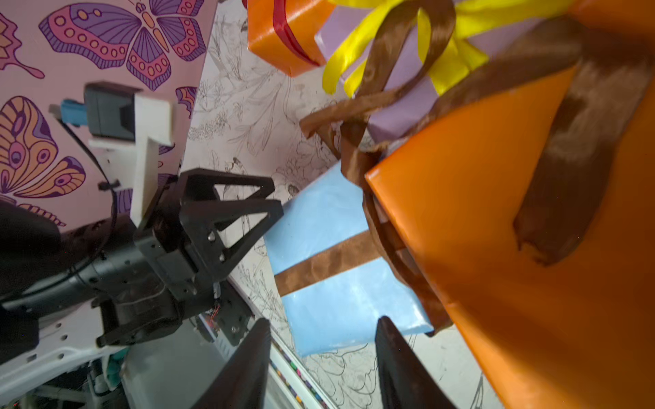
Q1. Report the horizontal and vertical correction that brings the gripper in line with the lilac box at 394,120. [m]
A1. Right: 0.052 meters, up: 0.062 meters.

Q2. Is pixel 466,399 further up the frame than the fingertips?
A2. No.

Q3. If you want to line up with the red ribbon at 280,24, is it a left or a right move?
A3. Left.

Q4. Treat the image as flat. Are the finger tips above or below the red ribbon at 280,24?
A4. Below.

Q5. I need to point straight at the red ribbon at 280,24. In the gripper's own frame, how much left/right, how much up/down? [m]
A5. Left: 0.044 meters, up: 0.133 meters.

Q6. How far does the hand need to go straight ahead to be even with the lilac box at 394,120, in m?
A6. 0.112 meters.

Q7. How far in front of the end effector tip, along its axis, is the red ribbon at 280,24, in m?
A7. 0.222 meters.

